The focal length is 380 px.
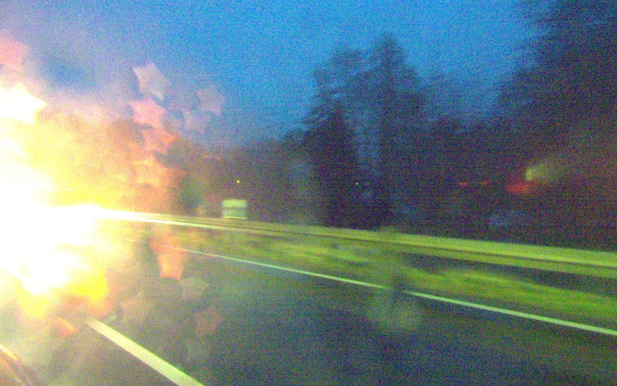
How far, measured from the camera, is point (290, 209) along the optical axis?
64.0m

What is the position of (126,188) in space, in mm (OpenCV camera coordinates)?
(-23015, -576, 49440)

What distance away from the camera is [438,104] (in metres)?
28.9

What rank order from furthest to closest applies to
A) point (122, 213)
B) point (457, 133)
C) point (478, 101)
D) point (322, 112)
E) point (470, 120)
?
point (322, 112) → point (478, 101) → point (470, 120) → point (457, 133) → point (122, 213)

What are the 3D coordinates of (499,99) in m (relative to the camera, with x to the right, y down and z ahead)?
(20.85, -9.84, 40.18)

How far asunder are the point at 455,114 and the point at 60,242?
2507cm

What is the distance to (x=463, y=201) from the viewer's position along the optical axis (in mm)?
29126

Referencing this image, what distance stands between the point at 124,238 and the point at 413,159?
932 inches

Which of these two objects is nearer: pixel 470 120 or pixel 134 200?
pixel 470 120

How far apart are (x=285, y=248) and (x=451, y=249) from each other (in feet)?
73.9

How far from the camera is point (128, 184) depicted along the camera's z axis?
49.2 m

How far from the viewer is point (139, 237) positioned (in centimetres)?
1279

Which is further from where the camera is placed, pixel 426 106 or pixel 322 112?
pixel 322 112

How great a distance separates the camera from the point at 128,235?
44.9ft

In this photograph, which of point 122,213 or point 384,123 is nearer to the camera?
point 122,213

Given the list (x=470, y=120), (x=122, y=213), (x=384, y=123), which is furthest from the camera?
(x=384, y=123)

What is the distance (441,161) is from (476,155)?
7.27 m

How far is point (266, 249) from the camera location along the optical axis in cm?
4230

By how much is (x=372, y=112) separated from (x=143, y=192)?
33.7 meters

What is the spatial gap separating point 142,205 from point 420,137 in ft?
114

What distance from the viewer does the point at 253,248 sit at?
45.2 metres

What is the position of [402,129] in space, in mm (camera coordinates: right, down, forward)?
(9873, -6421, 39073)

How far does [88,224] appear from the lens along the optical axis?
10012 millimetres
